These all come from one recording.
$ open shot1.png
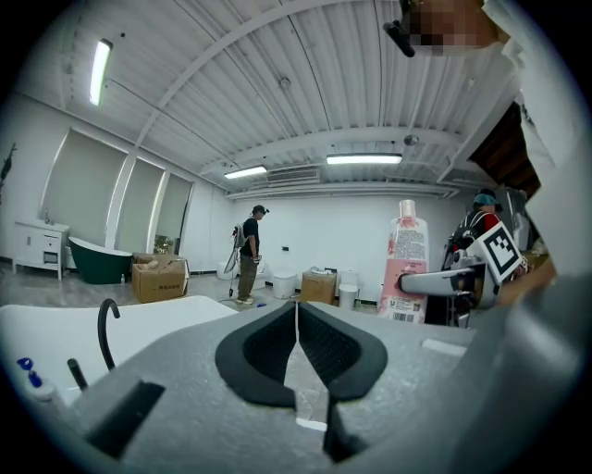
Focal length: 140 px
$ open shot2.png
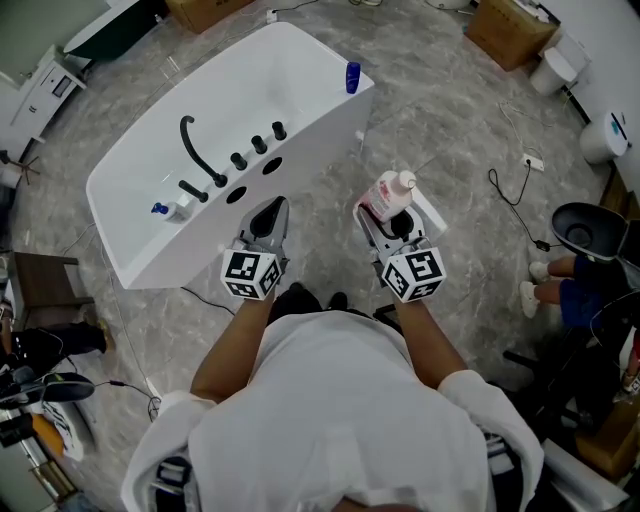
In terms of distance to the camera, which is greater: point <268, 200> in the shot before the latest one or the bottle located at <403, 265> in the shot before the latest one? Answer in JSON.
{"answer": "point <268, 200> in the shot before the latest one"}

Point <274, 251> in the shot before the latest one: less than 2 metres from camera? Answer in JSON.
{"answer": false}

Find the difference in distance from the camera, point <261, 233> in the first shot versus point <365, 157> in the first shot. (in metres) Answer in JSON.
{"answer_m": 2.21}

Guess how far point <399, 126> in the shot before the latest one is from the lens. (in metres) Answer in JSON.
{"answer_m": 1.49}

